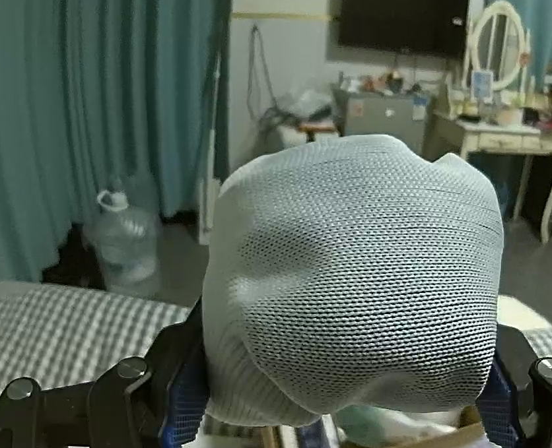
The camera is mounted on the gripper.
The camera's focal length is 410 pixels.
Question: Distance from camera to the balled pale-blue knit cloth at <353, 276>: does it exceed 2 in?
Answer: Yes

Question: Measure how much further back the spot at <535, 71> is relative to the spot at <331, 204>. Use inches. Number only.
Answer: 76.5

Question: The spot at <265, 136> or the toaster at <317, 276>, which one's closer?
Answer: Not in this picture

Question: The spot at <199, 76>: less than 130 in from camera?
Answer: Yes

